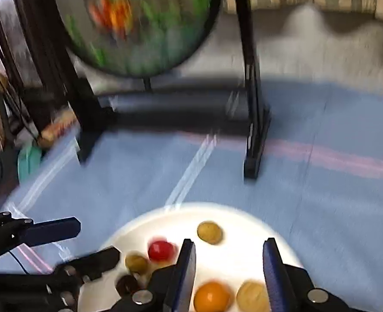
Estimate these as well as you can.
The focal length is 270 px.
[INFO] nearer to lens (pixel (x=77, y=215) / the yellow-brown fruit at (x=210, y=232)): the yellow-brown fruit at (x=210, y=232)
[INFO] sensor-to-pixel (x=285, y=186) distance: 0.334 m
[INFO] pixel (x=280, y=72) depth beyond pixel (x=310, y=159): 0.655 m
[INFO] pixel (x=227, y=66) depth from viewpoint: 1.074 m
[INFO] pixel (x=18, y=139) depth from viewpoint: 2.071 m
